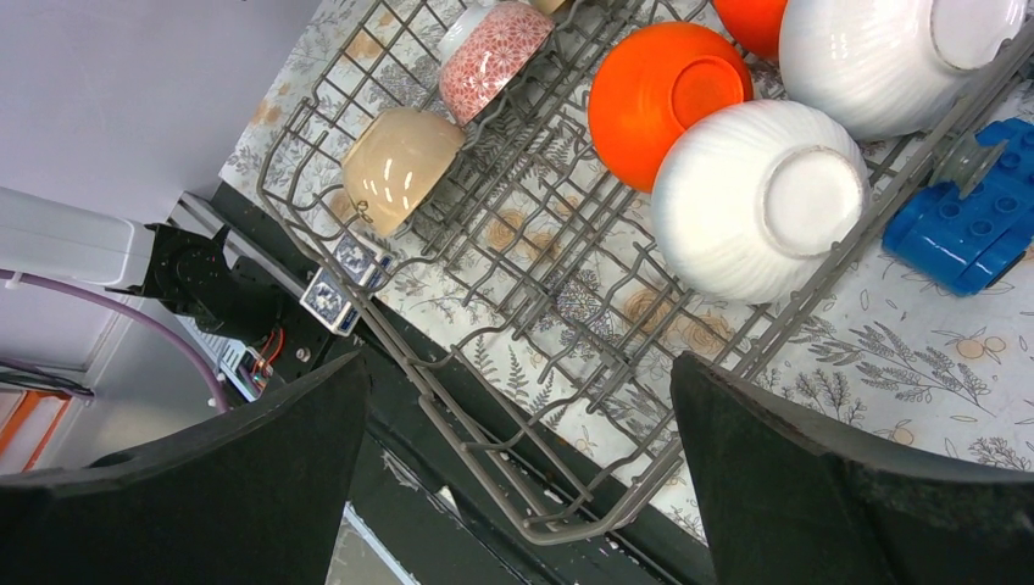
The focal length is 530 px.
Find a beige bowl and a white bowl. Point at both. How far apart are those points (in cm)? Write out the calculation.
Beige bowl: at (396, 161), depth ≈ 40.0 cm
White bowl: at (762, 185), depth ≈ 25.4 cm
Offset in the image plane ≈ 21.7 cm
Depth offset = 40.0 - 25.4 = 14.6 cm
Straight-line distance = √(offset in the image plane² + depth offset²) = √(21.7² + 14.6²) = 26.2 cm
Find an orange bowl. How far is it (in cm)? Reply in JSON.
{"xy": [673, 76], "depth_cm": 30.4}
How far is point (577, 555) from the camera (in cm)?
35.1
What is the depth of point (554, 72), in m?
0.476
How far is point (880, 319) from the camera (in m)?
0.309
